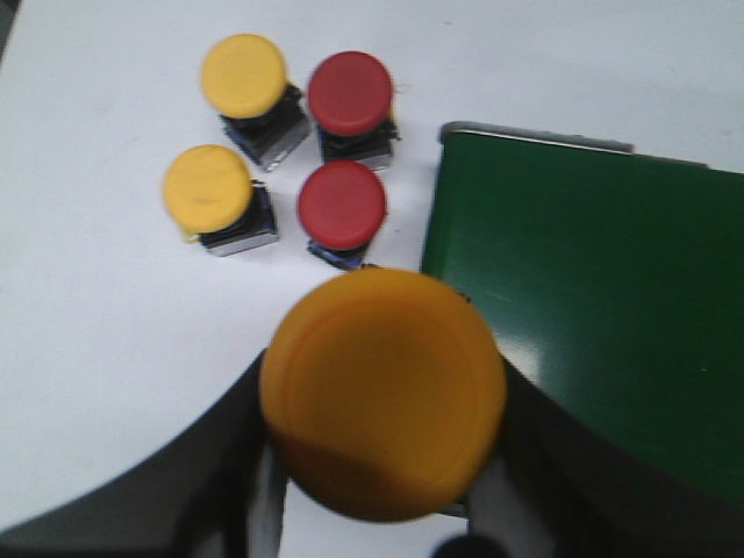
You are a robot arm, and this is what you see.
### How much distance separates the camera from the green conveyor belt, in millimeters?
233 mm

### How much distance separates the camera from the yellow button, in millimeters?
90 mm

### How much distance separates the camera from the white table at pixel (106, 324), in millimeters?
306 mm

### Kindly provide the distance between the green conveyor belt at pixel (593, 302) and the yellow button at pixel (384, 393). Answer in millimeters.
168 mm

### What width must the gripper clear to close on the yellow button, in millimeters?
39 mm

